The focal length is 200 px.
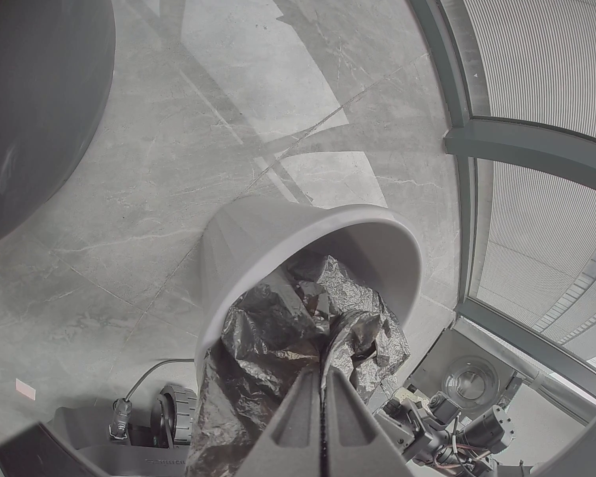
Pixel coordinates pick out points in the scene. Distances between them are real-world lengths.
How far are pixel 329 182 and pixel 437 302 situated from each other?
1.063 metres

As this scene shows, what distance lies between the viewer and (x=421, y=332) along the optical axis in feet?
3.358

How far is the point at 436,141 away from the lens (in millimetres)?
526

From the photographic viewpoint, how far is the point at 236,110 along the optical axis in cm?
27.5

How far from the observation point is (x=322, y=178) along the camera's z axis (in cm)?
38.1

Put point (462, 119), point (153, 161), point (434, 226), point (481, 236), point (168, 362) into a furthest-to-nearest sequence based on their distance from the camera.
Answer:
point (481, 236) > point (434, 226) > point (462, 119) > point (168, 362) > point (153, 161)

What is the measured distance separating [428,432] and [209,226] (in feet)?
1.336

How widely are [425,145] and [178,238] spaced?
64.2 cm

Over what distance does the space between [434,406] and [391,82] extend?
0.624 m

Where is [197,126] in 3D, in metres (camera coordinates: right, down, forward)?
(-0.141, -0.157, 0.257)

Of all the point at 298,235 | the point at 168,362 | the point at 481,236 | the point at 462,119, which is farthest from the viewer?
the point at 481,236

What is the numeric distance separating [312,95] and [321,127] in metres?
0.058

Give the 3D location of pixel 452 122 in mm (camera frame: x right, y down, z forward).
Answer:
(507, -410, 534)

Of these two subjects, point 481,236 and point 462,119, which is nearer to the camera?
point 462,119

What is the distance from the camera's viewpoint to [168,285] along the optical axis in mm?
300

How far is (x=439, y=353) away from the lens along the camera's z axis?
128.3 cm

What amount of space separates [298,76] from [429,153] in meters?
0.453

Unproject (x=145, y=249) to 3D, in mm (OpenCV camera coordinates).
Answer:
(-228, 12, 269)

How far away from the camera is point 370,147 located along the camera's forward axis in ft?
1.349

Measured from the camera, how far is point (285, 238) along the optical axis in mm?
102

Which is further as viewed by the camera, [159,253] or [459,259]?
[459,259]

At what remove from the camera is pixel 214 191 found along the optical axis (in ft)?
0.979

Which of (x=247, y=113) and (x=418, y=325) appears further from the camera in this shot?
(x=418, y=325)
